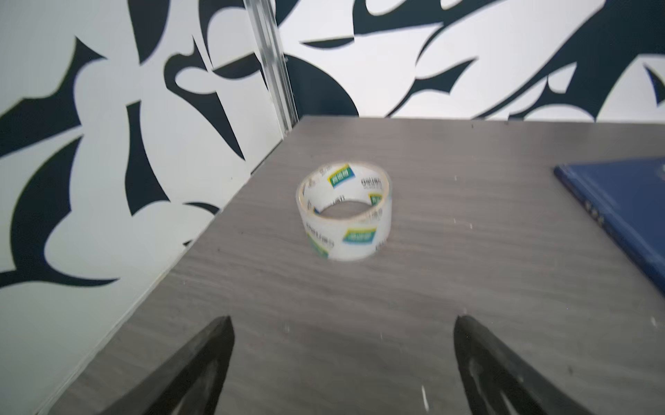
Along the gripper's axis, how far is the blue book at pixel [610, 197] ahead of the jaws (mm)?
131
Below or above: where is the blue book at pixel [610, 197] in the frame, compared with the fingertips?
above
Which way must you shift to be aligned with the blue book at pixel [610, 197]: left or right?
right
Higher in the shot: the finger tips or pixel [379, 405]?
the finger tips
